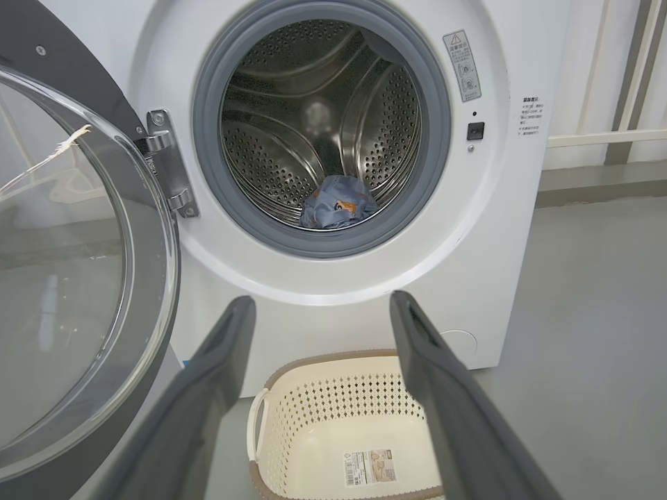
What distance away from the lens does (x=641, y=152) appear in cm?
136.1

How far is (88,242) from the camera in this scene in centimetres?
28.0

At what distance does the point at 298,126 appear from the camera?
0.72m

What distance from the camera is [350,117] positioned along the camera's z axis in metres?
0.71

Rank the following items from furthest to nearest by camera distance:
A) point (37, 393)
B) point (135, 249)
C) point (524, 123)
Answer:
point (524, 123), point (135, 249), point (37, 393)

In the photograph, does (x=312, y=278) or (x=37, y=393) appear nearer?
(x=37, y=393)

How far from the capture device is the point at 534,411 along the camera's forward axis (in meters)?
0.56

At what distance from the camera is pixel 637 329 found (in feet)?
2.25

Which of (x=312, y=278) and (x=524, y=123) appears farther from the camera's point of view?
(x=312, y=278)

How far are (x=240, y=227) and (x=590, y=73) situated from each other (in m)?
1.38

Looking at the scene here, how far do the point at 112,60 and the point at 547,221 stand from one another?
4.045ft

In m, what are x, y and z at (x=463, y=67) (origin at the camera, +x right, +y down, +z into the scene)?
(0.150, -0.212, 0.384)

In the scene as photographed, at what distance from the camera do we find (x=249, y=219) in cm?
46.1

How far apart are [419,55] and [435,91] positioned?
0.147 feet

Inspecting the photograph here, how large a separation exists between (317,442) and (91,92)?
1.819ft

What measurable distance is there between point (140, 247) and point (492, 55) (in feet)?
1.40

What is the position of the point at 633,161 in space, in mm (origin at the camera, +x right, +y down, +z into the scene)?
(1271, -374, 1388)

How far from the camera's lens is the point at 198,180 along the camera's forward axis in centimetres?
42.4

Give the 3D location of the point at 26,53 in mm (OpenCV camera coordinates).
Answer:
(-223, -143, 229)

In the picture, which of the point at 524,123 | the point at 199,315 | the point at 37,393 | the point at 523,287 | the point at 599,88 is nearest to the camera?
the point at 37,393

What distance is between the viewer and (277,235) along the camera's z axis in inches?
18.88

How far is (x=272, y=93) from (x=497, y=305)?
0.57m

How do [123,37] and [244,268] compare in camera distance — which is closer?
[123,37]
